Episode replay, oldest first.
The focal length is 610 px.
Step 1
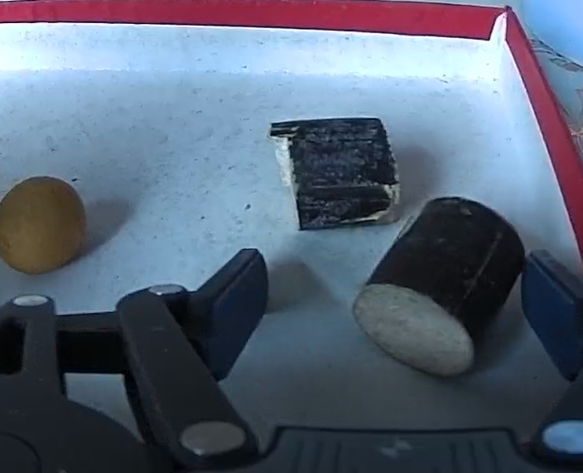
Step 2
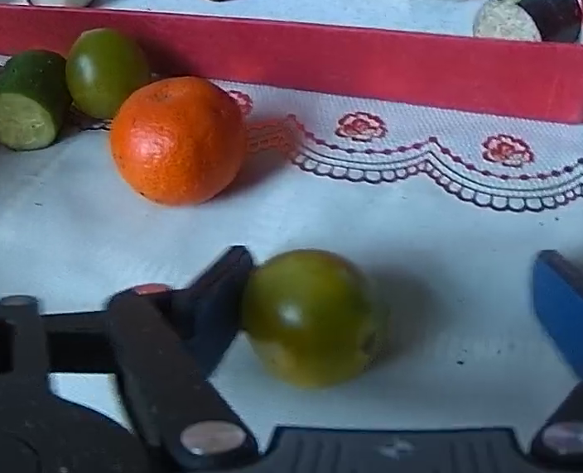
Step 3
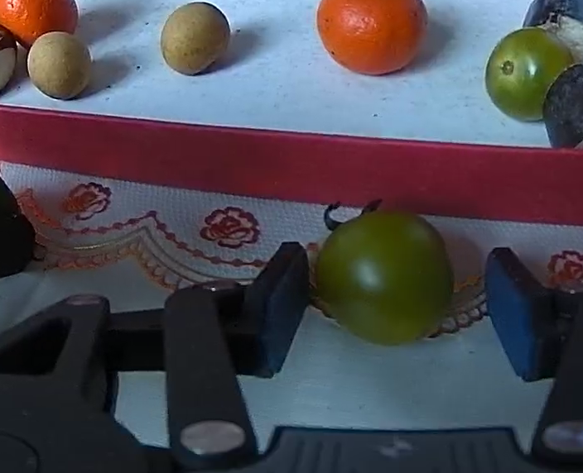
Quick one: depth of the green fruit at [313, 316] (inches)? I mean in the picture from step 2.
4.7 inches
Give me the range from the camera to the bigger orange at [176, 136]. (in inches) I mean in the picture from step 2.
7.0 inches
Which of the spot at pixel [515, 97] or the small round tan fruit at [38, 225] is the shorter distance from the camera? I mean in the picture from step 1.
The small round tan fruit at [38, 225]
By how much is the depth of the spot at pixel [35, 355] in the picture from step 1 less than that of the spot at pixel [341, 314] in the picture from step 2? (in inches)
1.6 inches
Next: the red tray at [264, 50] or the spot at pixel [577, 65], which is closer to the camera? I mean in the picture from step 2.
The spot at pixel [577, 65]
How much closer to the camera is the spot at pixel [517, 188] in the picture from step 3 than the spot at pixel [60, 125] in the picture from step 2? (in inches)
2.1 inches
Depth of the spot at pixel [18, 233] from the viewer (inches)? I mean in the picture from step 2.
7.6 inches
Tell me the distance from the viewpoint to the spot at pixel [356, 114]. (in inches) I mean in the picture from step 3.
8.8 inches
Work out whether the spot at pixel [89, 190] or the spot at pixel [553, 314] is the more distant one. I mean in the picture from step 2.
The spot at pixel [89, 190]
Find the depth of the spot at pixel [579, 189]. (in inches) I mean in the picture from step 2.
7.2 inches
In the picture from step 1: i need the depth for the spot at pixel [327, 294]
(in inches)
6.9 inches
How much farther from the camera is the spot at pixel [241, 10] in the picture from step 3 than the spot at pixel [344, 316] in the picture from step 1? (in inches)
4.5 inches
